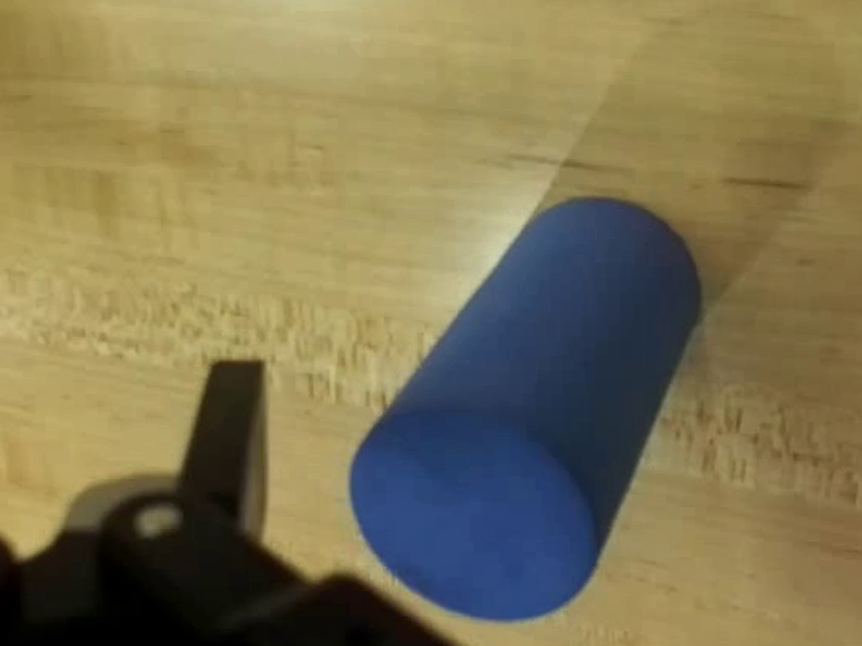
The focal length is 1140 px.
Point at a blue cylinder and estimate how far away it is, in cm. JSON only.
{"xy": [491, 472], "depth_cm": 15.4}
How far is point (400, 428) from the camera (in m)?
0.159
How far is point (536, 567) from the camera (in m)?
0.158
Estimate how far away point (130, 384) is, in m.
0.291
